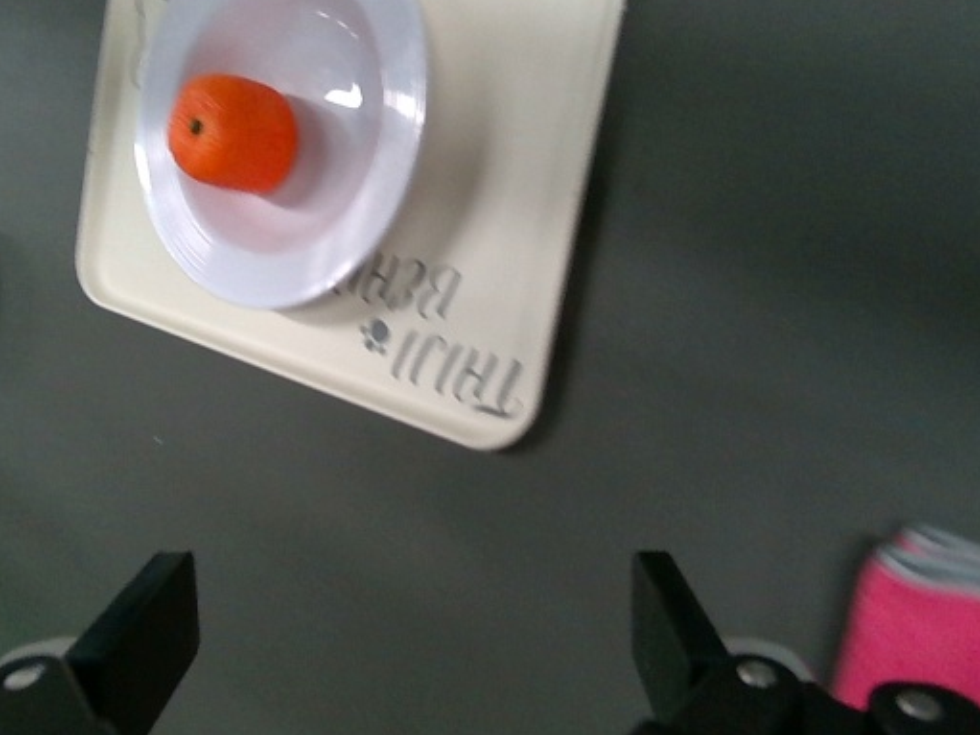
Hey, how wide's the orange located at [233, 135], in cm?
About 7.1 cm across.
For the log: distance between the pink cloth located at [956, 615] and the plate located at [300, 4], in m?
Close to 0.442 m.
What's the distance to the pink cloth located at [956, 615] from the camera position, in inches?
10.7 in, roughly.
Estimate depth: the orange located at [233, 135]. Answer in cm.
Close to 40.9 cm.
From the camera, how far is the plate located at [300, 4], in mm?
Roughly 445 mm from the viewpoint.
